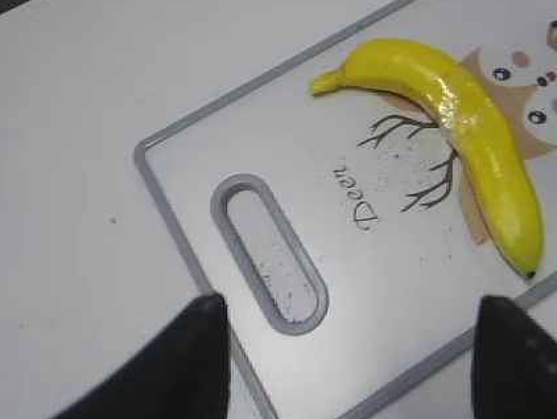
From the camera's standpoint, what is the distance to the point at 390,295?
392 mm

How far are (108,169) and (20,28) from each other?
142 mm

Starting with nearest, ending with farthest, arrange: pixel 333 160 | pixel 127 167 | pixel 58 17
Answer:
pixel 333 160 < pixel 127 167 < pixel 58 17

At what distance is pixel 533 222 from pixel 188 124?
0.769 ft

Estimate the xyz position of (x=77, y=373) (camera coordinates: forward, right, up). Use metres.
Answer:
(0.417, -0.121, -0.099)

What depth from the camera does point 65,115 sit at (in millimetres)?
475

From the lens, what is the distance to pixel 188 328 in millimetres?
104

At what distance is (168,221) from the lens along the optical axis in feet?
1.420

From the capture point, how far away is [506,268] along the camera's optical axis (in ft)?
1.265

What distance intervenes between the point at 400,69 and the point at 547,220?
13.2cm

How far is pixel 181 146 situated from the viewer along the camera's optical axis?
0.446 metres

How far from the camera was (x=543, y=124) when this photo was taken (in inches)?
16.09

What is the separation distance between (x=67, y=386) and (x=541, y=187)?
0.316 m

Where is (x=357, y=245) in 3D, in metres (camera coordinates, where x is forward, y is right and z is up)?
(0.405, 0.049, -0.022)

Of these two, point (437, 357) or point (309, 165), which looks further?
point (309, 165)

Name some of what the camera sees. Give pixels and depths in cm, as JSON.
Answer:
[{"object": "banana", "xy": [467, 132], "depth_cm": 38.3}]

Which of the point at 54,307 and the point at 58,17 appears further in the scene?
the point at 58,17

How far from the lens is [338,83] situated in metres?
0.430
